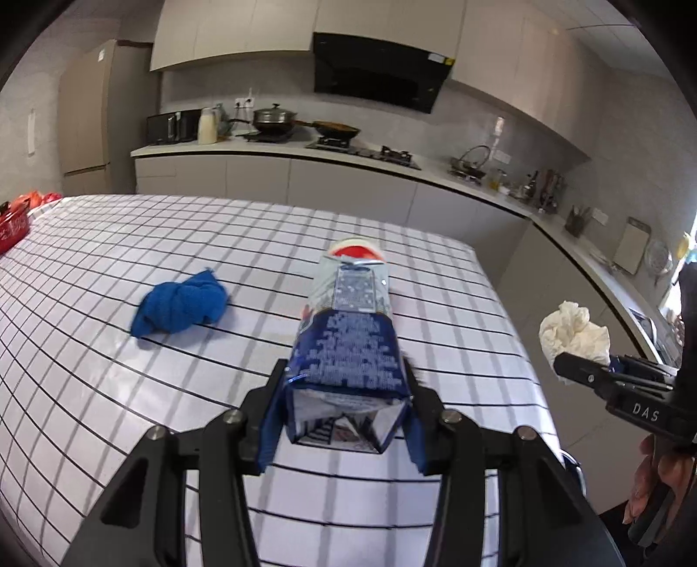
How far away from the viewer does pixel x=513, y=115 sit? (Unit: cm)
137.9 centimetres
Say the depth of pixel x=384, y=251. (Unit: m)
0.432 metres
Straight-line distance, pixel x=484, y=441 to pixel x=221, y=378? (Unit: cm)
21.2 centimetres
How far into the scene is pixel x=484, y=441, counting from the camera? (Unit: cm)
6.5 centimetres
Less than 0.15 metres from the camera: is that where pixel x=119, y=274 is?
No
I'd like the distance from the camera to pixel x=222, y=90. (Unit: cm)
150.3 centimetres
